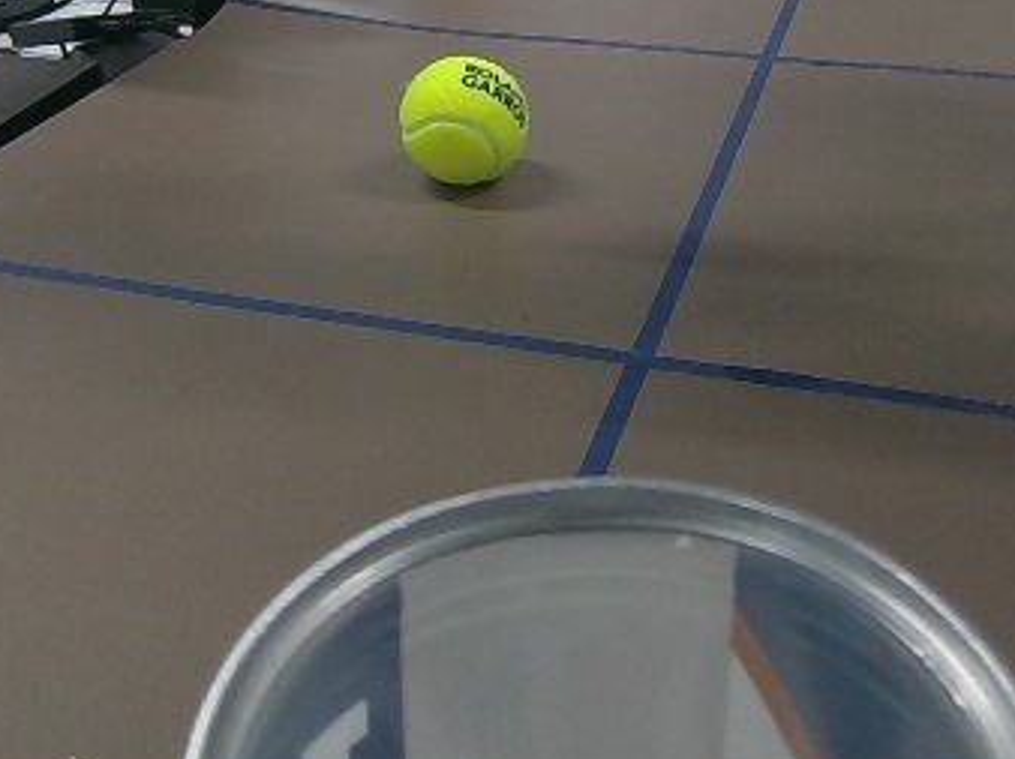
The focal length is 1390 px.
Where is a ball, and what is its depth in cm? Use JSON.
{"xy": [466, 109], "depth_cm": 71.4}
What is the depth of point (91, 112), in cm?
84.6
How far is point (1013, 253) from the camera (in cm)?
67.3
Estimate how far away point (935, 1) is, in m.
1.044
